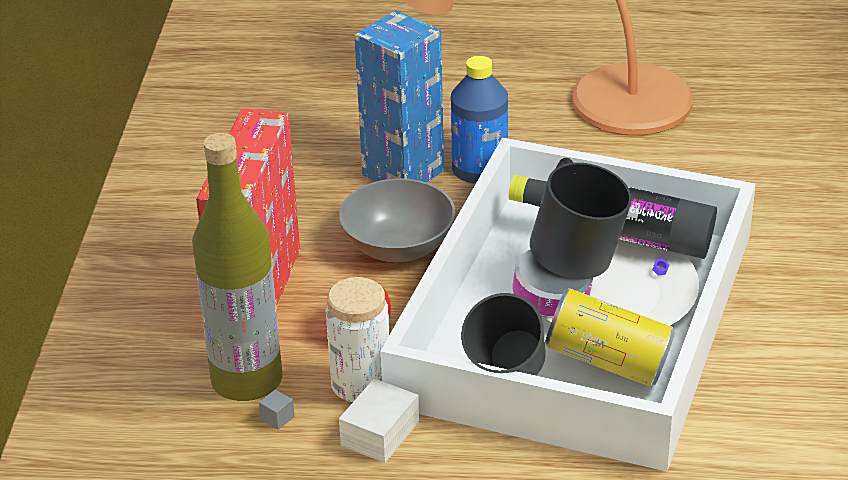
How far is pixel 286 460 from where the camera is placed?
69.25 inches

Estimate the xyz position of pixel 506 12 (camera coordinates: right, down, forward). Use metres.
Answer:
(0.115, -0.316, 2.444)

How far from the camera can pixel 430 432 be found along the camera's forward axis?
5.859 feet

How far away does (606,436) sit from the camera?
1.73m

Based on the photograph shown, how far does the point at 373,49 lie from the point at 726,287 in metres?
0.48

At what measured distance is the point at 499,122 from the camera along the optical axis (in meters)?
2.08

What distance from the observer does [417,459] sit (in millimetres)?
1756

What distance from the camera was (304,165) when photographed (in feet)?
7.10

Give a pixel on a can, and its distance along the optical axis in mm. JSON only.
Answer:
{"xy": [610, 337], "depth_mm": 1789}

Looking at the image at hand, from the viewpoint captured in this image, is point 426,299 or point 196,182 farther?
point 196,182

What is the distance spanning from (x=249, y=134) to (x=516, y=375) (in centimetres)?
39.7

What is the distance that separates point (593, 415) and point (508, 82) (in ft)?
2.27

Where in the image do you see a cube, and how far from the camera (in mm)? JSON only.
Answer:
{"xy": [276, 409], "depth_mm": 1782}

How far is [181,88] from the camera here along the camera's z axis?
2310 mm

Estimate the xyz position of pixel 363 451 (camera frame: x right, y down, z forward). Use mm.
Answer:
(-61, 212, 1760)

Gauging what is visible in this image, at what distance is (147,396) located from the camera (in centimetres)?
183.9

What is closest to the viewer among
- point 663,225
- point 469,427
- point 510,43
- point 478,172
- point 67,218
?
point 469,427

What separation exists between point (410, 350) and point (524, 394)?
0.12 metres

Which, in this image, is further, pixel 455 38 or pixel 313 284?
pixel 455 38
